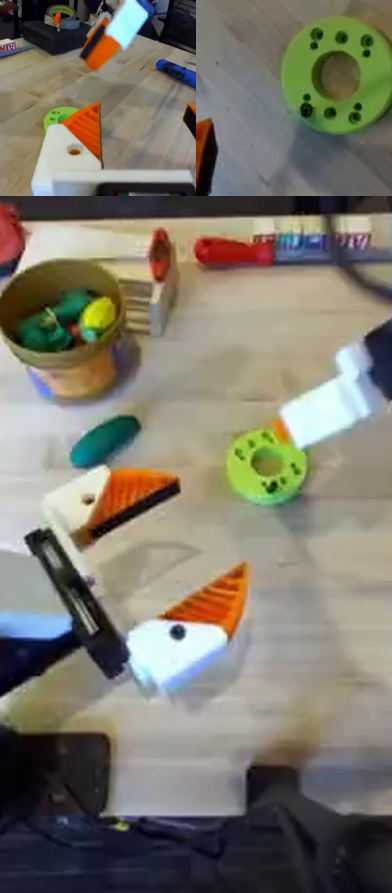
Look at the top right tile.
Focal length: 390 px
the depth at the point at column 381, row 24 in m?
Answer:
approx. 0.296 meters
depth of the point at column 364, row 162
Answer in m.
Answer:
approx. 0.304 meters
How much distance separates the camera from the point at column 366, row 14 in m?
Answer:
approx. 0.300 meters
Could you tell me how far apart the point at column 303, row 193 and the point at column 364, row 162 really are in m?
Answer:
approx. 0.058 meters
the point at column 272, row 0 further than 0.13 meters from cam
Answer:
yes
Distance of the point at column 387, row 195 from the lens in m?
Answer:
approx. 0.300 meters
